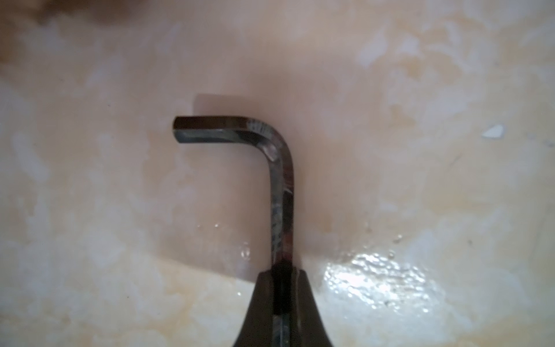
The z-distance from the camera to the spot at pixel (x=390, y=276) is 90 mm.
The range from the camera to the key at (x=283, y=186) is 80 mm.
The estimated depth of the spot at pixel (x=292, y=247) from the camera is 84 mm.
The spot at pixel (x=504, y=272) has a depth from the camera of 86 mm.
A straight line from the spot at pixel (x=502, y=146) to the spot at pixel (x=400, y=58) would be 52 mm long.
The vector from the key at (x=283, y=186) to the spot at pixel (x=182, y=88) has a length of 58 mm.
The estimated distance from the spot at pixel (x=425, y=27) to the spot at pixel (x=390, y=276) is 97 mm.
